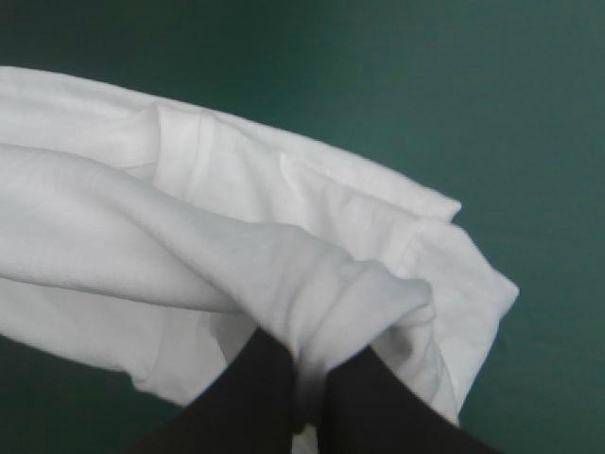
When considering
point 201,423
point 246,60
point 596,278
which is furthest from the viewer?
point 246,60

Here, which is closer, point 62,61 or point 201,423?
point 201,423

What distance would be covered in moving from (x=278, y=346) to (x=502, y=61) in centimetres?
17.2

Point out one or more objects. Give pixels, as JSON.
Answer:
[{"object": "T-shirt", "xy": [190, 256]}]

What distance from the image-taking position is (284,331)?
97 mm

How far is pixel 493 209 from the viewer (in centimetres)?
20.4

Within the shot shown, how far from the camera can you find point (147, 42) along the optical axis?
0.242 meters

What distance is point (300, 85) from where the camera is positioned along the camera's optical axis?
224 millimetres

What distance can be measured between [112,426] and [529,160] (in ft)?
0.777

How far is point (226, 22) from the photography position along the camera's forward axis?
0.766 ft

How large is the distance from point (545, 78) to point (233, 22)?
146 millimetres

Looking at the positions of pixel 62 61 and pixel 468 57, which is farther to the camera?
pixel 62 61

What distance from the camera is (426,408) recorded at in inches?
2.84

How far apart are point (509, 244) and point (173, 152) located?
147 millimetres

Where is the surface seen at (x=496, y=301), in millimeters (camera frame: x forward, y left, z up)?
(184, -76, -38)

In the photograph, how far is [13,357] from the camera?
254mm

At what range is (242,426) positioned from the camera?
65 millimetres

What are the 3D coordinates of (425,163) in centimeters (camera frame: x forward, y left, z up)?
(21.1, -5.6, 1.9)
